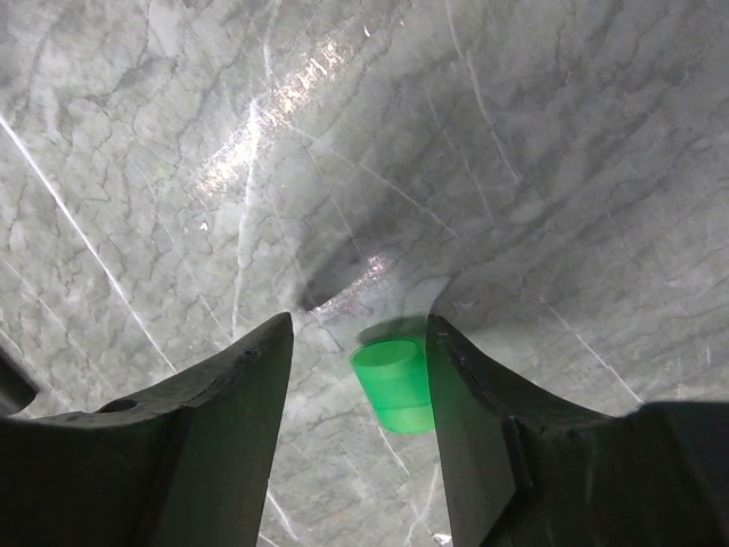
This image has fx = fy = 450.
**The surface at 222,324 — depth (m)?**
0.168 metres

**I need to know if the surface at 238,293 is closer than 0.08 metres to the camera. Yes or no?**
no

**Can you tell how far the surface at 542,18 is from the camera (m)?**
0.101 metres

